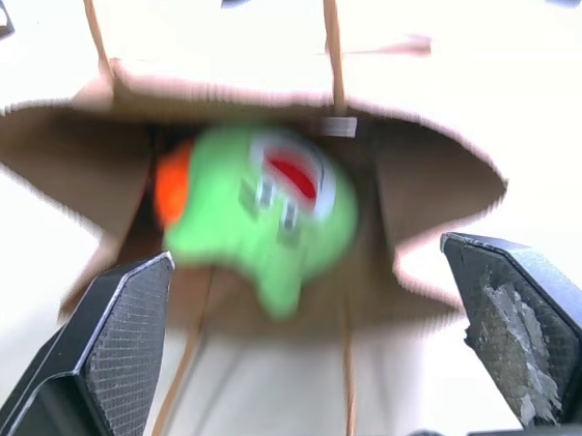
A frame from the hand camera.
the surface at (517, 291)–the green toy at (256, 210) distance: 0.114 m
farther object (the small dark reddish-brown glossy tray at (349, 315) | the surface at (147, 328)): not found
